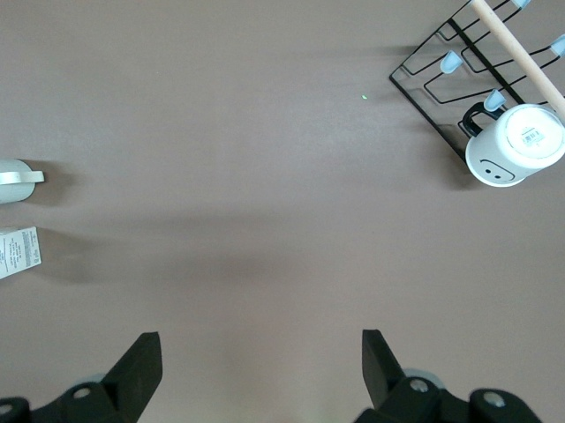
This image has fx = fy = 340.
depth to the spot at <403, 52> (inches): 22.0
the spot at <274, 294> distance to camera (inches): 24.7
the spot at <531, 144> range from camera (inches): 16.5
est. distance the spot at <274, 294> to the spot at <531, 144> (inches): 17.8
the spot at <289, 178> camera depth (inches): 23.5
